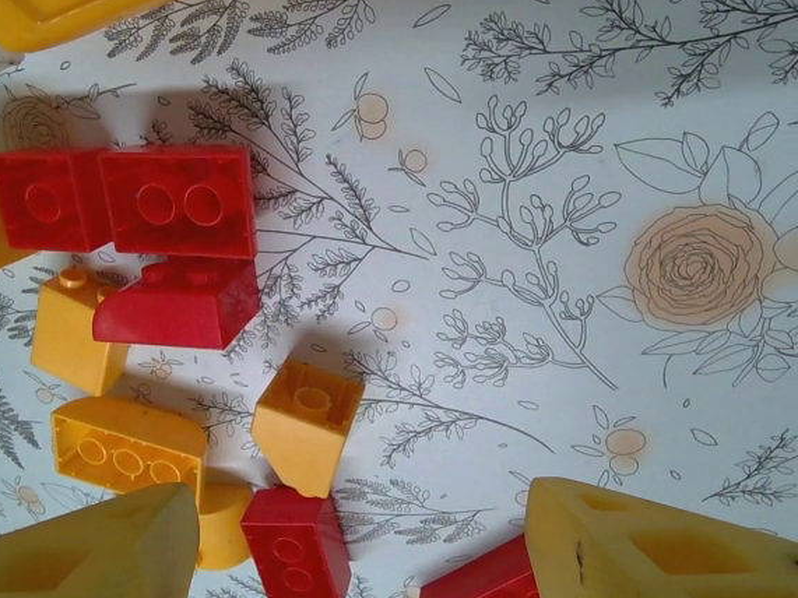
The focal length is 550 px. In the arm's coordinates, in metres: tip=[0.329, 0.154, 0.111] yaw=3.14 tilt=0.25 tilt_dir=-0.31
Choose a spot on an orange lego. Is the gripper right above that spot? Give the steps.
Orange lego: pixel (305, 410)
Where the gripper would land: (426, 298)
Error right in the picture: about -0.036 m
Error up in the picture: about -0.032 m
Picture right, in the arm's axes = (cos(yaw), sin(yaw)) = (cos(3.14), sin(3.14)) = (-1.000, 0.002)
Picture up, in the arm's axes = (-sin(yaw), cos(yaw)) = (-0.002, -1.000)
Move = error right * picture right + error up * picture up = -0.036 * (-1.000, 0.002) + (-0.032) * (-0.002, -1.000) = (0.036, 0.032) m
New position = tip + move = (0.329, 0.154) + (0.036, 0.032) = (0.365, 0.186) m
Length of the move = sqrt(0.036^2 + 0.032^2) = 0.048 m
Lined up (within 0.02 m)? 0.048 >= 0.02, so no
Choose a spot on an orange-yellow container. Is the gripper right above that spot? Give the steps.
Orange-yellow container: pixel (30, 4)
Where the gripper would land: (426, 298)
Error right in the picture: about -0.096 m
Error up in the picture: about 0.089 m
Picture right, in the arm's axes = (cos(yaw), sin(yaw)) = (cos(3.14), sin(3.14)) = (-1.000, 0.002)
Picture up, in the arm's axes = (-sin(yaw), cos(yaw)) = (-0.002, -1.000)
Move = error right * picture right + error up * picture up = -0.096 * (-1.000, 0.002) + 0.089 * (-0.002, -1.000) = (0.096, -0.089) m
New position = tip + move = (0.329, 0.154) + (0.096, -0.089) = (0.425, 0.065) m
Length of the move = sqrt(0.096^2 + (-0.089)^2) = 0.131 m
Lined up (within 0.02 m)? 0.131 >= 0.02, so no
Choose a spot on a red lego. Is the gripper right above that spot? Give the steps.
Red lego: pixel (292, 531)
Where the gripper would land: (426, 298)
Error right in the picture: about -0.046 m
Error up in the picture: about -0.091 m
Picture right, in the arm's axes = (cos(yaw), sin(yaw)) = (cos(3.14), sin(3.14)) = (-1.000, 0.002)
Picture up, in the arm's axes = (-sin(yaw), cos(yaw)) = (-0.002, -1.000)
Move = error right * picture right + error up * picture up = -0.046 * (-1.000, 0.002) + (-0.091) * (-0.002, -1.000) = (0.046, 0.091) m
New position = tip + move = (0.329, 0.154) + (0.046, 0.091) = (0.375, 0.245) m
Length of the move = sqrt(0.046^2 + 0.091^2) = 0.102 m
Lined up (within 0.02 m)? 0.102 >= 0.02, so no
